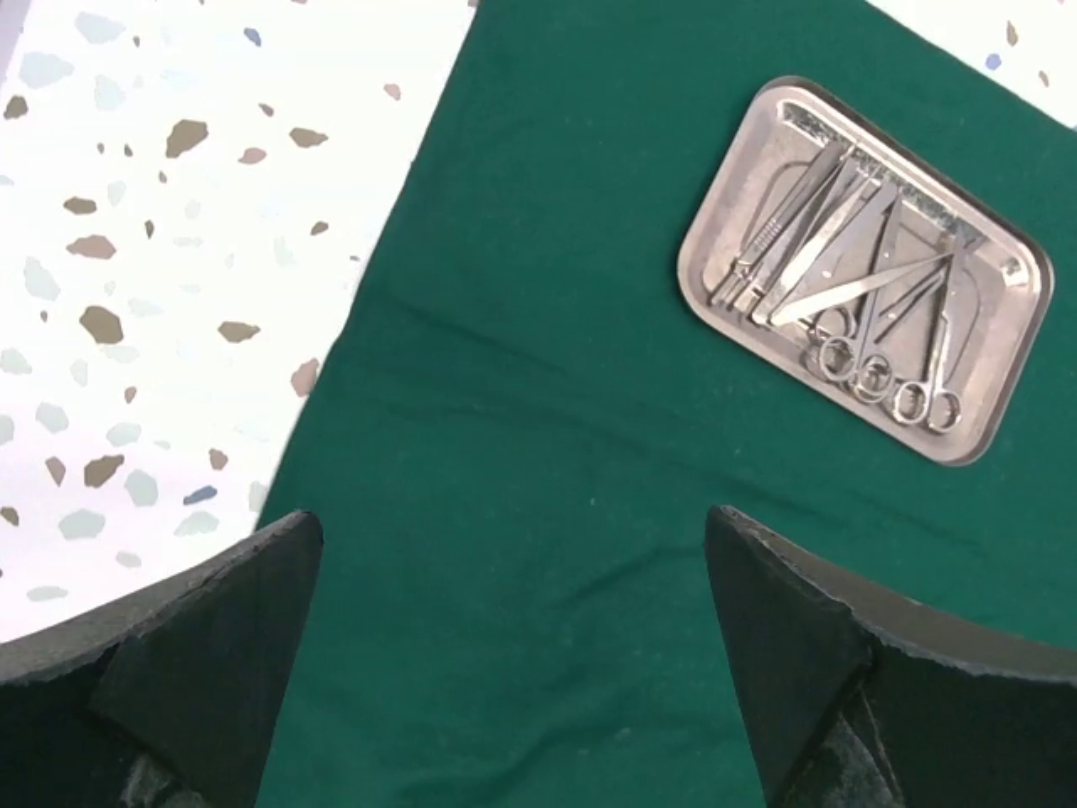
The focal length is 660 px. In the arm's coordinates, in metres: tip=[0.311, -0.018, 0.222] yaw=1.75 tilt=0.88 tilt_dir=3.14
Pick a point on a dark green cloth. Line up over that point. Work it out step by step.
Dark green cloth: pixel (525, 428)
Where the gripper would land: (446, 463)
Error right in the picture ≈ 0.043 m
Error up in the picture ≈ 0.020 m
Picture right, in the arm's axes = (cos(yaw), sin(yaw)) = (cos(1.75), sin(1.75)) = (-0.178, 0.984)
Picture up, in the arm's axes = (-sin(yaw), cos(yaw)) = (-0.984, -0.178)
Move = error right × picture right + error up × picture up = 0.043 × (-0.178, 0.984) + 0.020 × (-0.984, -0.178) = (-0.027, 0.039) m
Target = tip + move = (0.311, -0.018) + (-0.027, 0.039) = (0.284, 0.021) m
Length of the move = √((-0.027)² + 0.039²) = 0.047 m
Lined up already (within 0.02 m)? 0.047 ≥ 0.02, so no
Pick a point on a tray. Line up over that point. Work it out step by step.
Tray: pixel (973, 285)
Where the gripper would land: (446, 463)
Error right in the picture ≈ 0.346 m
Error up in the picture ≈ 0.114 m
Picture right, in the arm's axes = (cos(yaw), sin(yaw)) = (cos(1.75), sin(1.75)) = (-0.178, 0.984)
Picture up, in the arm's axes = (-sin(yaw), cos(yaw)) = (-0.984, -0.178)
Move = error right × picture right + error up × picture up = 0.346 × (-0.178, 0.984) + 0.114 × (-0.984, -0.178) = (-0.174, 0.320) m
Target = tip + move = (0.311, -0.018) + (-0.174, 0.320) = (0.137, 0.302) m
Length of the move = √((-0.174)² + 0.320²) = 0.364 m
Lined up already (within 0.02 m)? 0.364 ≥ 0.02, so no
